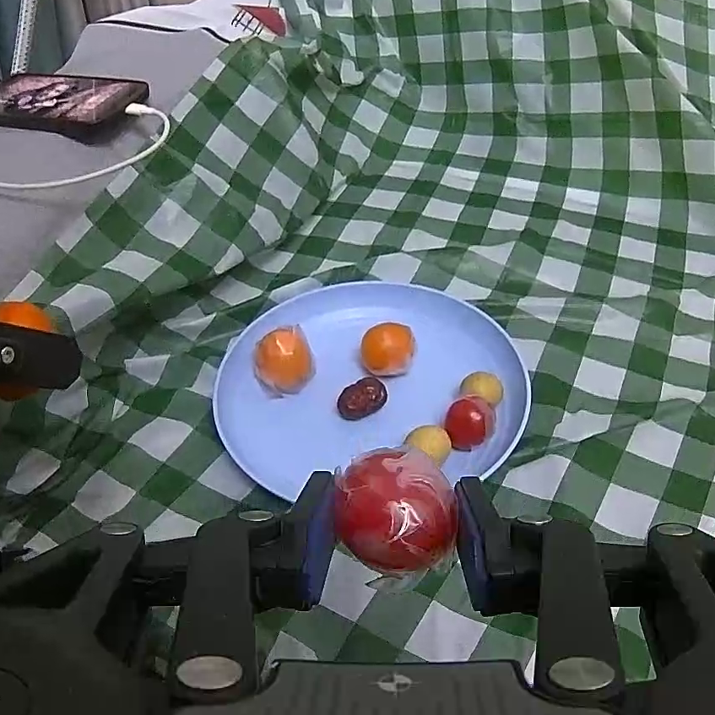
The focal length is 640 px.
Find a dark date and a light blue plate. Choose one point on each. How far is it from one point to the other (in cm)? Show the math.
Dark date: pixel (367, 395), depth ≈ 38.9 cm
Light blue plate: pixel (278, 441), depth ≈ 38.2 cm
Difference in the image plane ≈ 6.2 cm
Depth difference = 38.9 - 38.2 = 0.7 cm
Total distance = sqrt(difference in the image plane^2 + depth difference^2) = sqrt(6.2^2 + 0.7^2) = 6.2 cm
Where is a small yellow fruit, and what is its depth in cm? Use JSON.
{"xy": [479, 383], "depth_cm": 39.1}
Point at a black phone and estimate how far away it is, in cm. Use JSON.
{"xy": [72, 105], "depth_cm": 40.0}
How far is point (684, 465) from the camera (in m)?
0.360
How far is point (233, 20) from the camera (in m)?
0.552
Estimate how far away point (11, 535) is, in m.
0.319
